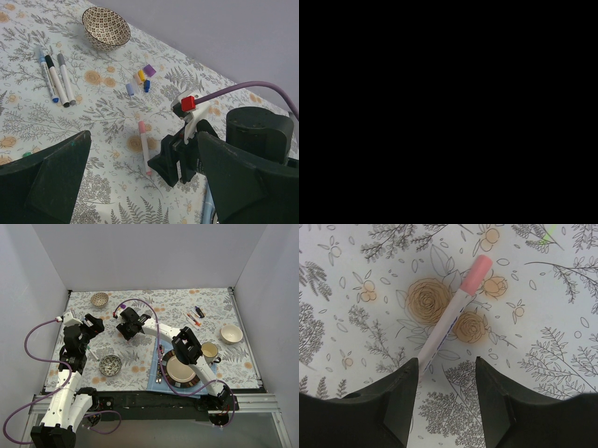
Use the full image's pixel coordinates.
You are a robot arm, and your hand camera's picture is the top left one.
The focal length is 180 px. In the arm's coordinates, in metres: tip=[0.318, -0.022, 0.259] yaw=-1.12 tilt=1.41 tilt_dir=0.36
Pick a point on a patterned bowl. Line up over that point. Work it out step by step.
Patterned bowl: at (106, 28)
Spot straight below the gripper: (82, 178)
Gap right in the picture: about -0.010 m (measured parallel to the ground, though from here the point appears right of the landing spot)
Gap up in the picture: about 0.369 m
Picture right, in the arm's axes = (cos(yaw), sin(yaw)) = (cos(-1.12), sin(-1.12)) = (0.436, -0.900)
Picture up, in the arm's axes = (-sin(yaw), cos(yaw)) = (0.900, 0.436)
Move = gap right * picture right + gap up * picture up = -0.010 * (0.436, -0.900) + 0.369 * (0.900, 0.436) = (0.328, 0.170) m
Goal = tip + move = (0.318, -0.022) + (0.328, 0.170) = (0.646, 0.148) m
Distance to move = sqrt(0.328^2 + 0.170^2) = 0.369 m
Lined up already (within 0.02 m)? 0.369 >= 0.02, so no
